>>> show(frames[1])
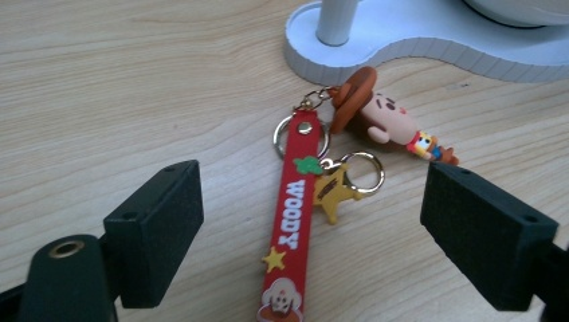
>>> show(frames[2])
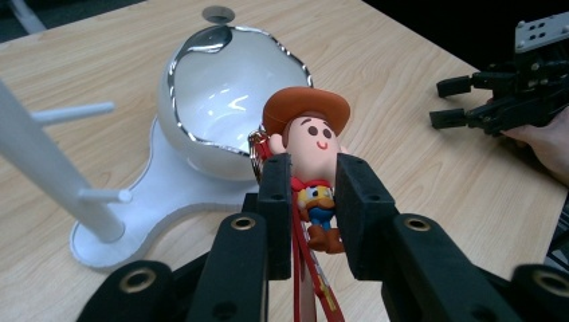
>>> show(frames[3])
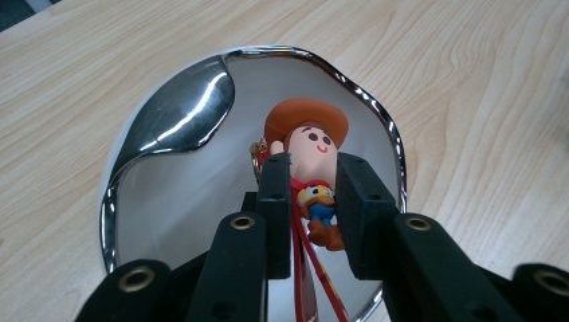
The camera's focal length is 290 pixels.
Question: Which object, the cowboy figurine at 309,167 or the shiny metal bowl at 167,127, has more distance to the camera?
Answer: cowboy figurine

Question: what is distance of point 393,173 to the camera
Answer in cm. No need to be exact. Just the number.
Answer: 14

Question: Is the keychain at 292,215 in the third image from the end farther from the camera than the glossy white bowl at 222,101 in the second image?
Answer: No.

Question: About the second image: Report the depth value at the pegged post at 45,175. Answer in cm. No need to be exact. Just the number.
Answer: 15

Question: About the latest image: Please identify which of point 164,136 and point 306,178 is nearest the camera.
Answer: point 164,136

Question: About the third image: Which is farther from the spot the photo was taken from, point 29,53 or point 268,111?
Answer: point 29,53

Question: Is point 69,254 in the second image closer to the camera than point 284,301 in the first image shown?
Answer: No.

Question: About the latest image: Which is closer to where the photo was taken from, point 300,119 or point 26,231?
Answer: point 300,119

